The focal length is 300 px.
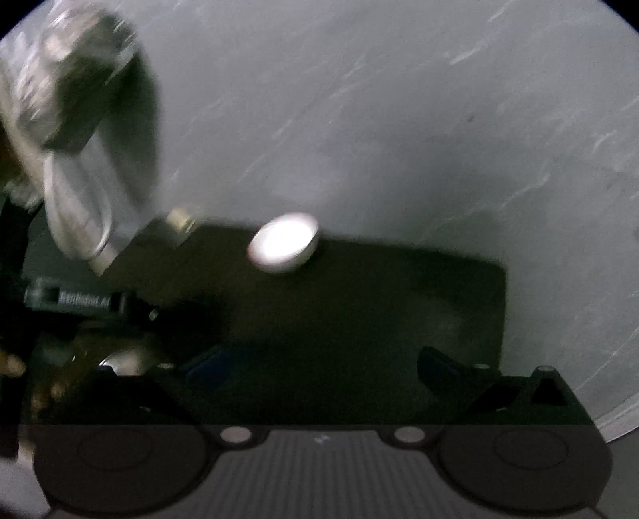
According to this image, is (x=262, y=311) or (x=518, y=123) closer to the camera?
(x=518, y=123)

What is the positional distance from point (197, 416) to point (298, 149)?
0.331 metres

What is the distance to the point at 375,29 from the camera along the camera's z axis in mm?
190

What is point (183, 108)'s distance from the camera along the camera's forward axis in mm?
346

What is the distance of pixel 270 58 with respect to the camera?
0.248 m

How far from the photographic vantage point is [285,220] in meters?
0.401

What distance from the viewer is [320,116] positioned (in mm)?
286

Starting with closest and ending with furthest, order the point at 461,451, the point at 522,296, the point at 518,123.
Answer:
the point at 461,451 < the point at 518,123 < the point at 522,296

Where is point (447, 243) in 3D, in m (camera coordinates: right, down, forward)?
(0.149, -0.043, 0.335)

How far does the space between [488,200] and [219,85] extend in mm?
343

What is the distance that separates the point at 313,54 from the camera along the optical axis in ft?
0.759

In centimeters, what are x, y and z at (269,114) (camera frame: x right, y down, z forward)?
(-6.3, -19.4, 30.8)

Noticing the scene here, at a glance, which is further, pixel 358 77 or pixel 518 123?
pixel 358 77

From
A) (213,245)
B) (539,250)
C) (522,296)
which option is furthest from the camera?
(213,245)

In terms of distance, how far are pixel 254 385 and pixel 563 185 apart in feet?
1.210

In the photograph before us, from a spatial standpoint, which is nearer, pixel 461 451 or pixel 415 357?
pixel 461 451

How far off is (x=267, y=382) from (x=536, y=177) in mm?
336

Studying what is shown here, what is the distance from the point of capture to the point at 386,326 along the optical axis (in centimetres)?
29.0

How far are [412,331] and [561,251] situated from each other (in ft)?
0.660

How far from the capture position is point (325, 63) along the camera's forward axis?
0.773ft

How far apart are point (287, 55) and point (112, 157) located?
534mm

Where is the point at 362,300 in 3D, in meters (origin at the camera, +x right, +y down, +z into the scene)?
(0.043, 0.022, 0.321)

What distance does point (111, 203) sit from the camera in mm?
660
